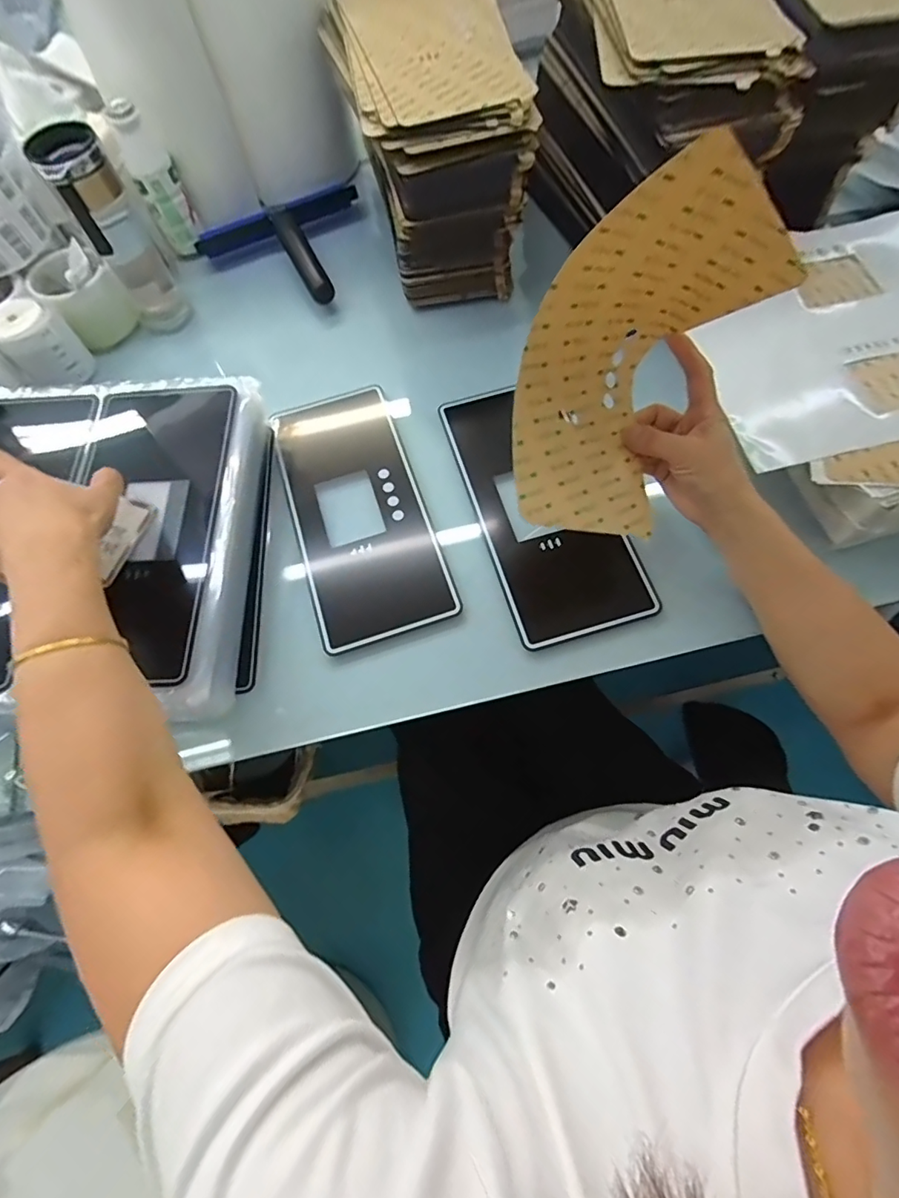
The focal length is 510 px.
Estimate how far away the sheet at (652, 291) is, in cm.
34.9
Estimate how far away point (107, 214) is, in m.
0.531
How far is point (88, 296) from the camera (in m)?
0.561
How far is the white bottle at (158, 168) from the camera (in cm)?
60.9
